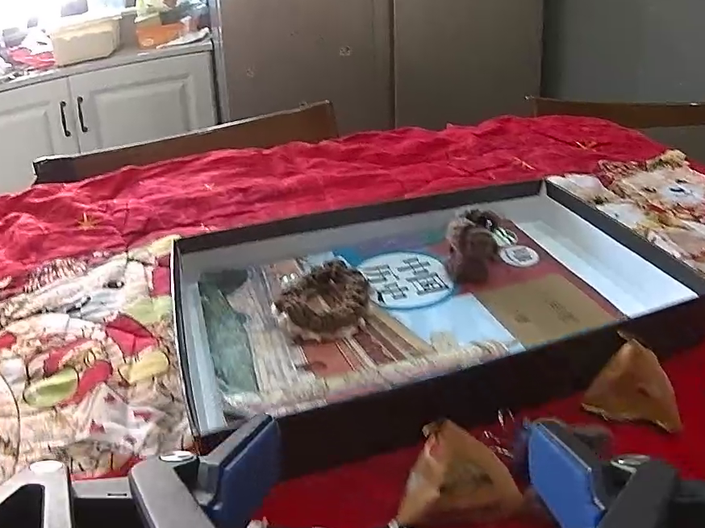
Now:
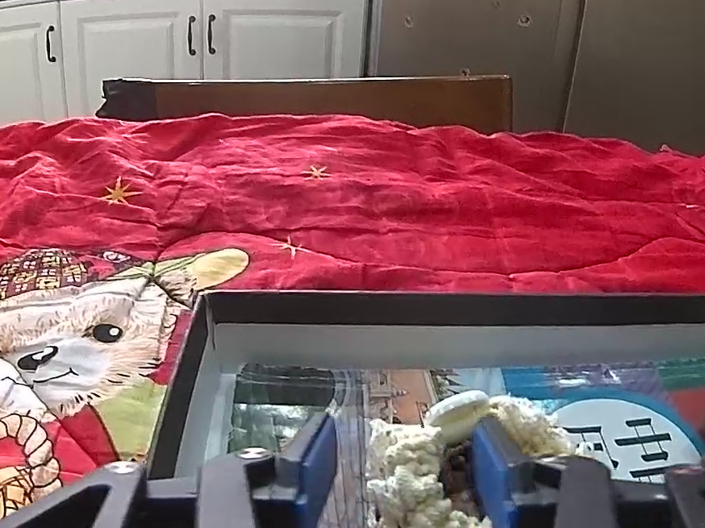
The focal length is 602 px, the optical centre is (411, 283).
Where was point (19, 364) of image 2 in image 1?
[68, 311]
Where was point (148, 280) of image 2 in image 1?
[127, 259]
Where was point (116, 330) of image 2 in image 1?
[120, 282]
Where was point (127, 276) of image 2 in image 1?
[114, 260]
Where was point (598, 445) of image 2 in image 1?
[388, 273]
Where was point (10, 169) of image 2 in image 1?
[0, 226]
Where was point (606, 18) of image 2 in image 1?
[415, 33]
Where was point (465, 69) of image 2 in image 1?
[303, 102]
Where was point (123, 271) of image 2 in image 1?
[110, 258]
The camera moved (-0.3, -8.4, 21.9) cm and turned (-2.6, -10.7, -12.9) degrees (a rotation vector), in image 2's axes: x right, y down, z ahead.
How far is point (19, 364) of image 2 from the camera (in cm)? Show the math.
In image 1: (68, 311)
Lens distortion: too large to triangulate
Depth ≈ 22.4 cm
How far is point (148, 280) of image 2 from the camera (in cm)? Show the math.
In image 1: (127, 259)
Lens distortion: too large to triangulate
Depth ≈ 28.9 cm
